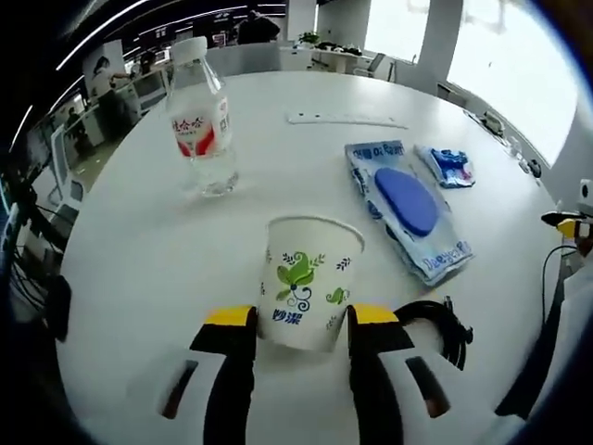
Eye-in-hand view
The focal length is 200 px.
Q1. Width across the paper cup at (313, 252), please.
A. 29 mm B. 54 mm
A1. B.

